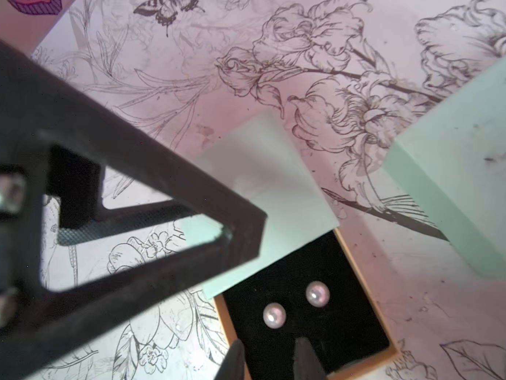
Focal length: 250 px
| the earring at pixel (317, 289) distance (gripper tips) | 0.06 metres |
